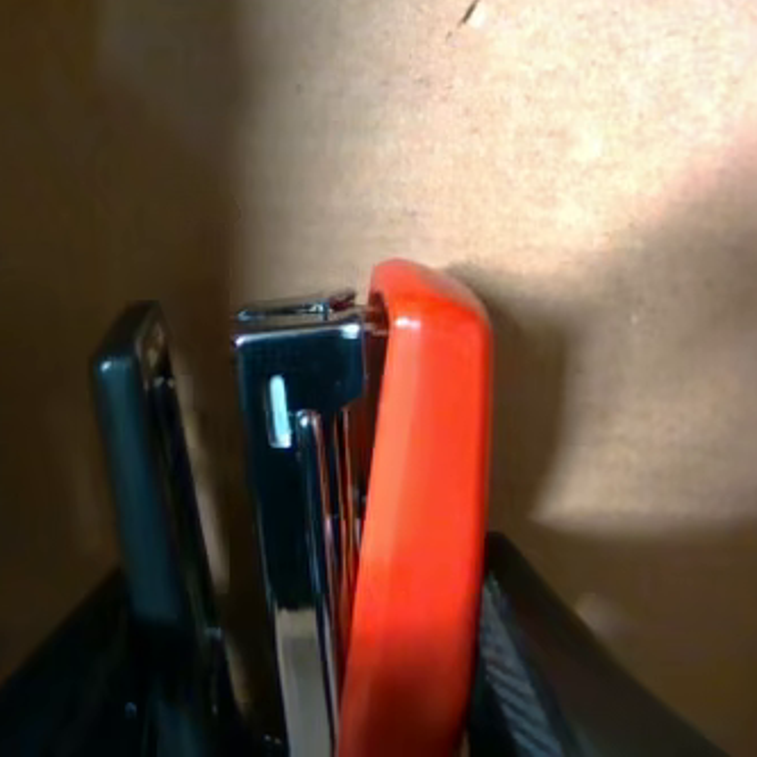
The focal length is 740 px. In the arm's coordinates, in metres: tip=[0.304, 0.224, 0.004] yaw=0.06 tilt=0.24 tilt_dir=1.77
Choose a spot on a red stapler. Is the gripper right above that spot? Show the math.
Red stapler: at (414, 505)
Spot straight below the gripper: (293, 615)
Gap right in the picture ≈ 0.013 m
Gap up in the picture ≈ 0.021 m
Picture right, in the arm's axes = (cos(yaw), sin(yaw)) = (cos(0.06), sin(0.06)) = (0.998, 0.060)
Picture up, in the arm's axes = (-sin(yaw), cos(yaw)) = (-0.060, 0.998)
Move = gap right · picture right + gap up · picture up = 0.013 · (0.998, 0.060) + 0.021 · (-0.060, 0.998) = (0.012, 0.022) m
New position = tip + move = (0.304, 0.224) + (0.012, 0.022) = (0.316, 0.246) m
Length of the move = √(0.012² + 0.022²) = 0.025 m
Lined up (within 0.02 m)? 0.025 ≥ 0.02, so no
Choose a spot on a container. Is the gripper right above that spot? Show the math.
Container: at (667, 210)
Spot straight below the gripper: (293, 615)
Gap right in the picture ≈ 0.049 m
Gap up in the picture ≈ 0.051 m
Picture right, in the arm's axes = (cos(yaw), sin(yaw)) = (cos(0.06), sin(0.06)) = (0.998, 0.060)
Picture up, in the arm's axes = (-sin(yaw), cos(yaw)) = (-0.060, 0.998)
Move = gap right · picture right + gap up · picture up = 0.049 · (0.998, 0.060) + 0.051 · (-0.060, 0.998) = (0.046, 0.054) m
New position = tip + move = (0.304, 0.224) + (0.046, 0.054) = (0.350, 0.278) m
Length of the move = √(0.046² + 0.054²) = 0.071 m
Lined up (within 0.02 m)? 0.071 ≥ 0.02, so no
